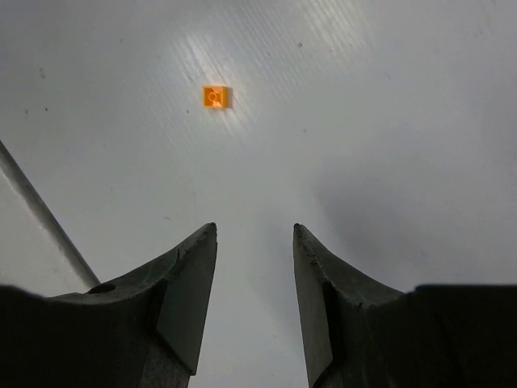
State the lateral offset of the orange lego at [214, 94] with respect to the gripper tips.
Maybe 33 mm to the left.
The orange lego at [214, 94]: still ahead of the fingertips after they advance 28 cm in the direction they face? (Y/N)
N.
